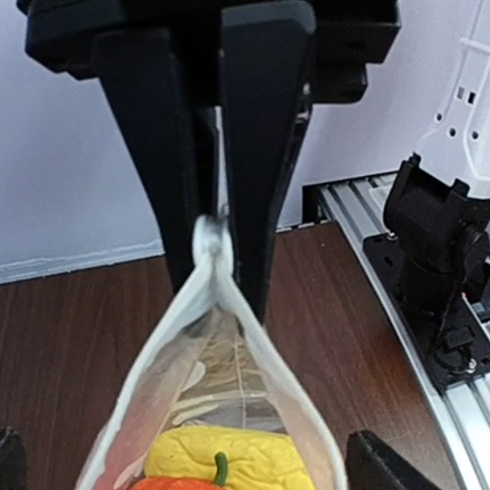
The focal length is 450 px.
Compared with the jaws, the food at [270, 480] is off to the right.
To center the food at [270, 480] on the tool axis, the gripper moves 1.6in right and 3.9in down.
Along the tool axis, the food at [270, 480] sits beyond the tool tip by 2.3in.
